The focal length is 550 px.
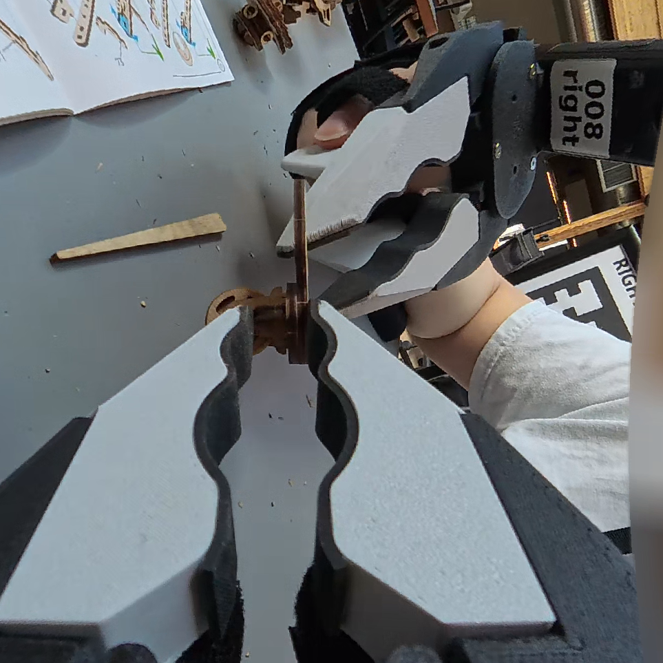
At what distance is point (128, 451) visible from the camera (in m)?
0.09

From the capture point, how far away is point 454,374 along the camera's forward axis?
52.0cm

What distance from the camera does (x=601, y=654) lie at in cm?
6.2

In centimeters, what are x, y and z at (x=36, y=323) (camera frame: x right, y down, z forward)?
(-7.5, -0.2, 13.4)

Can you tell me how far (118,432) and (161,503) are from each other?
1.8 centimetres

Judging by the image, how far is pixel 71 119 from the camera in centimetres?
17.0

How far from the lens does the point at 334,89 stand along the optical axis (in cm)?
22.9

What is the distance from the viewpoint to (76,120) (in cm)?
17.2

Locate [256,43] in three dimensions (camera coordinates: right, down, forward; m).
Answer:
(-0.046, -0.170, 0.335)

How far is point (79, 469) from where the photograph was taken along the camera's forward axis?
80mm

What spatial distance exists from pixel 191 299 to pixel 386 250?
7.6 cm

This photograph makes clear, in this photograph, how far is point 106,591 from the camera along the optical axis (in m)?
0.06

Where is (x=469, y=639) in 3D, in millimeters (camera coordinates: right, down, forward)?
(15, 35, 63)

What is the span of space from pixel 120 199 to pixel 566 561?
6.56 inches

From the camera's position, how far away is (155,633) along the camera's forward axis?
6.5cm
